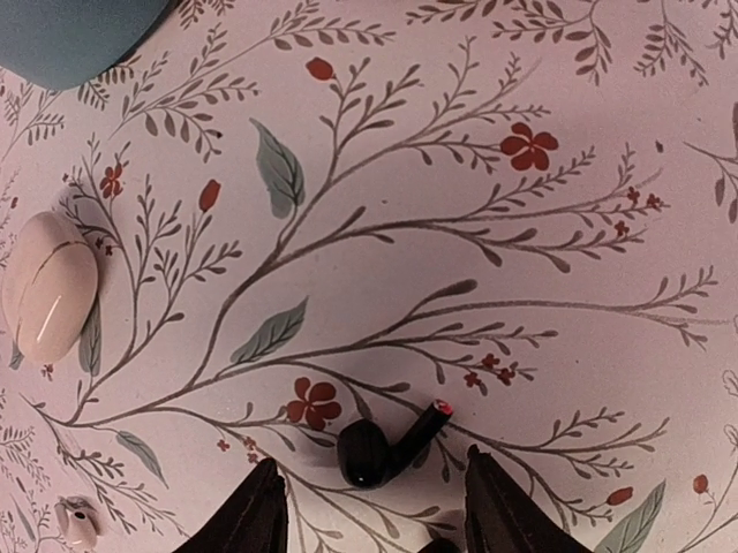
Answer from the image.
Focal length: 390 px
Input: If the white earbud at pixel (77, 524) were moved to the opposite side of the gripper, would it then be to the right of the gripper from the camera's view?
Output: yes
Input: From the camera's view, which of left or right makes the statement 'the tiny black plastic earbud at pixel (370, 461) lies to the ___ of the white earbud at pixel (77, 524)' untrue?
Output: left
